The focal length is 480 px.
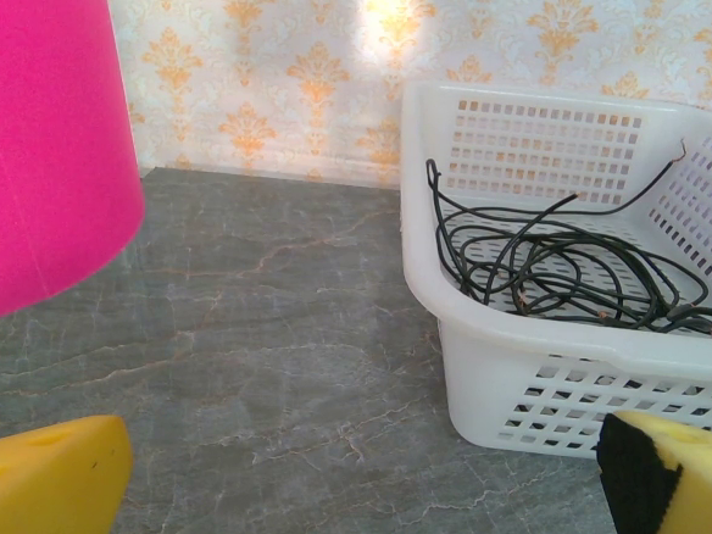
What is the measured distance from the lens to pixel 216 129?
49.3 cm

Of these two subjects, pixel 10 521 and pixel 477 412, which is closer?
pixel 10 521

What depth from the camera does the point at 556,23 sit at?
1.360 feet

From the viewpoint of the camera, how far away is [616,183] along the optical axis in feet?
1.442

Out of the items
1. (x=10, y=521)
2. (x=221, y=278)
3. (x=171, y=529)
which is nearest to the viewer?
(x=10, y=521)

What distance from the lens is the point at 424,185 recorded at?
0.754 feet

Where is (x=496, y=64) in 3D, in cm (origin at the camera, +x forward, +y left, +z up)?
(43.6, -12.9, 18.6)

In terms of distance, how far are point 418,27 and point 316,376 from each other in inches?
12.95

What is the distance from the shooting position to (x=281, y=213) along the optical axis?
418mm

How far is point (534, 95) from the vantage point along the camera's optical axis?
421mm

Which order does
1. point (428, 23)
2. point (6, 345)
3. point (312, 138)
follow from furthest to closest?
1. point (312, 138)
2. point (428, 23)
3. point (6, 345)

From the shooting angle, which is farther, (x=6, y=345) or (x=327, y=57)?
(x=327, y=57)

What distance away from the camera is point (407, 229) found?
190 millimetres

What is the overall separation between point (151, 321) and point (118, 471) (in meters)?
0.213

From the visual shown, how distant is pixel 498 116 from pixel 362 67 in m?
0.134

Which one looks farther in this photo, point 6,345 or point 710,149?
point 710,149

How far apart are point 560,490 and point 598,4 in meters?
0.393

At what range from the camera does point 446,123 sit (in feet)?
1.414

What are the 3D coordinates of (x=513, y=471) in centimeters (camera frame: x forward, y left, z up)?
(22.2, -7.3, -9.4)

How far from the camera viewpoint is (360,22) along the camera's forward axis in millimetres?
428

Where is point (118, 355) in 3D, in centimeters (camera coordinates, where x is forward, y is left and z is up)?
(26.4, 13.2, -4.9)

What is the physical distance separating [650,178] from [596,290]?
178mm

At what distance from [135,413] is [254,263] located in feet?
0.468
